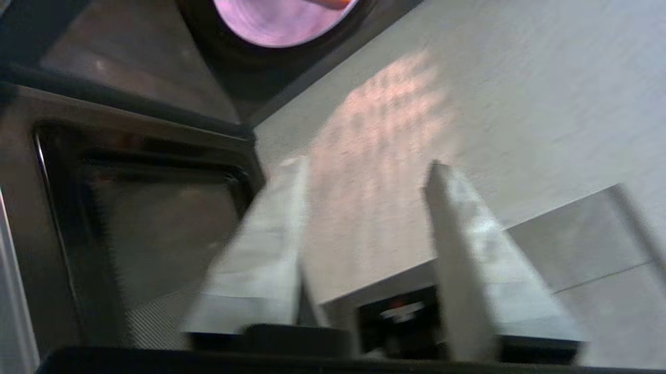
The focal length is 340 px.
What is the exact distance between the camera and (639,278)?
30.0cm

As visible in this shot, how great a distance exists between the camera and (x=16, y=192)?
0.698 feet

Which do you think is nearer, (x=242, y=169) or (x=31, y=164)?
(x=31, y=164)

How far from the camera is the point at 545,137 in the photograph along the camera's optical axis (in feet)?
1.053

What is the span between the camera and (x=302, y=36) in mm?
361

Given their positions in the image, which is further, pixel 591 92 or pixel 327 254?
pixel 327 254

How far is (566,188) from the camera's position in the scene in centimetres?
31.5

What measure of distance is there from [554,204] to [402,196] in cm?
14.6

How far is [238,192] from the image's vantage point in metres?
0.404

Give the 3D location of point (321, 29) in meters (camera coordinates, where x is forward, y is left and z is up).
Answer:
(0.352, 0.014, 0.167)

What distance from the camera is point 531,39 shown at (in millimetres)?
324

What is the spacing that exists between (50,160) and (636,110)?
18.69 inches

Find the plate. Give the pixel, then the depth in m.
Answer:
(281, 21), 0.374 m

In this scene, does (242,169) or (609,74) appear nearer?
(609,74)

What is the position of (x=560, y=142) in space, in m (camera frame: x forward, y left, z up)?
(0.316, -0.214, 0.044)

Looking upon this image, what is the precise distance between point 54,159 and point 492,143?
0.375 m

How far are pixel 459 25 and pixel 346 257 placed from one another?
282mm

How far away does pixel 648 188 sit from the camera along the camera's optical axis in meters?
0.291
